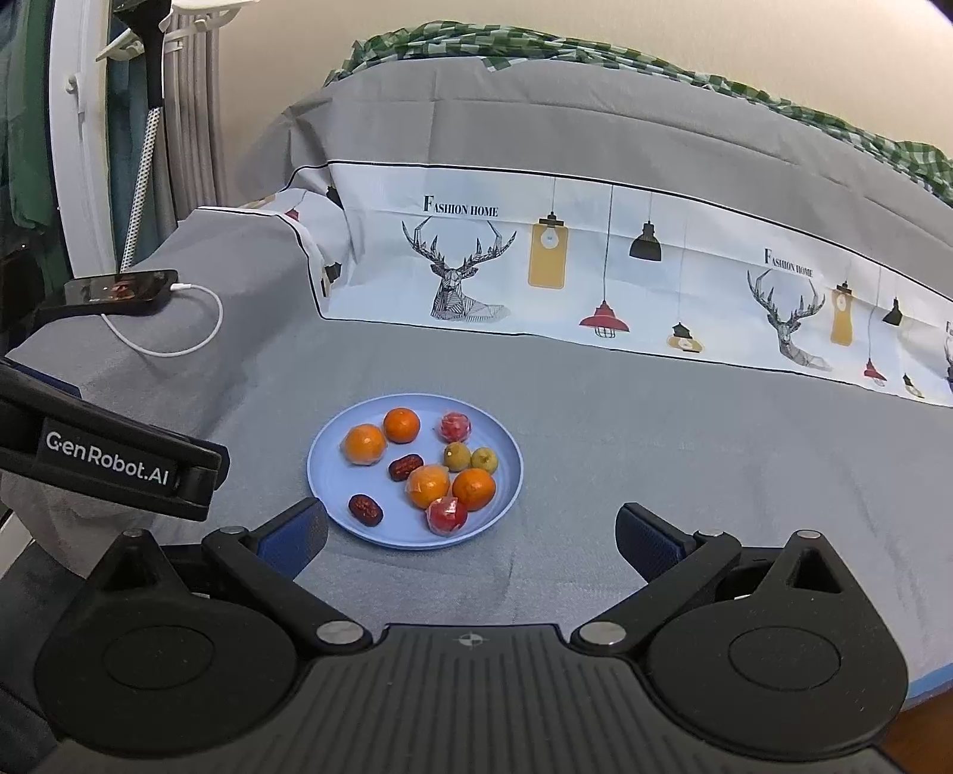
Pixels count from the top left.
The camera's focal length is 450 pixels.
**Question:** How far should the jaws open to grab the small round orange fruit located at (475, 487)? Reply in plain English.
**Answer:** To fit around the small round orange fruit located at (475, 487), the fingers should spread 0.03 m.

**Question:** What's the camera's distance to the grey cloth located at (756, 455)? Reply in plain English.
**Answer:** The grey cloth located at (756, 455) is at a depth of 0.45 m.

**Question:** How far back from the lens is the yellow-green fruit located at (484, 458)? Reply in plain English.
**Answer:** The depth of the yellow-green fruit located at (484, 458) is 0.41 m.

